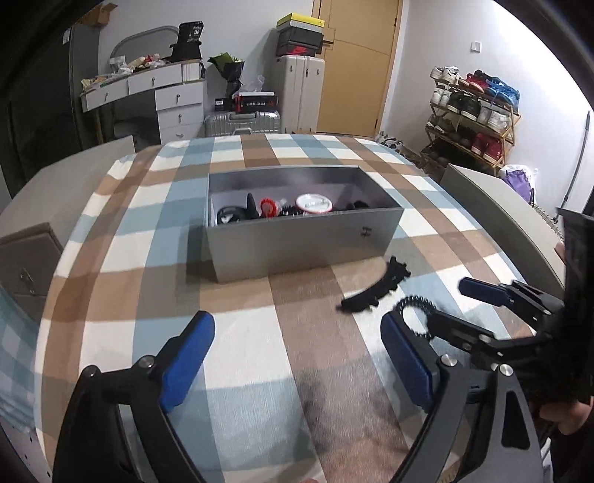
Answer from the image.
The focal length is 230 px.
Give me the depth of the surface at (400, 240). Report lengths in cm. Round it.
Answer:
27 centimetres
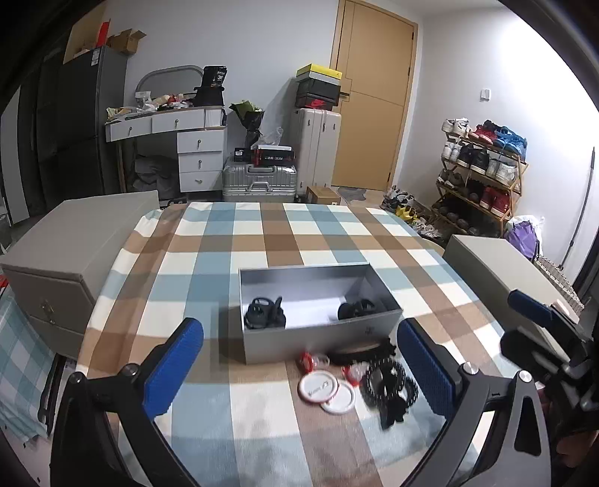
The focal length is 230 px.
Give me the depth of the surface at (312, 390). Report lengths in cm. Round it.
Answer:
21 centimetres
